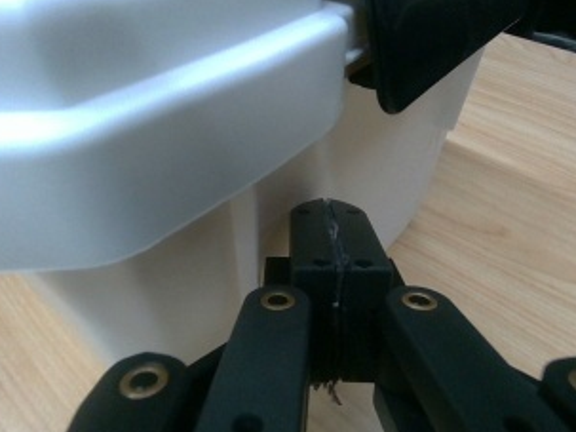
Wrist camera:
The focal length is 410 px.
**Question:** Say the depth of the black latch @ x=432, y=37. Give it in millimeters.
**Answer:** 93 mm, roughly.

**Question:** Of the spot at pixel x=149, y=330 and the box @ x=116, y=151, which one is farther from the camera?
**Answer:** I'd go with the spot at pixel x=149, y=330.

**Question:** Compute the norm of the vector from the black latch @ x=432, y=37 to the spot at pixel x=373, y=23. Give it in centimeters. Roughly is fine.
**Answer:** Roughly 2 cm.

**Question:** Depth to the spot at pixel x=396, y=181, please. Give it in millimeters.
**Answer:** Maybe 173 mm.

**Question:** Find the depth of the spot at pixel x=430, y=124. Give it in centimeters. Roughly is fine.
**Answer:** About 17 cm.

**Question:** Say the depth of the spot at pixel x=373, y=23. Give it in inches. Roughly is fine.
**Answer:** I'd estimate 3 in.

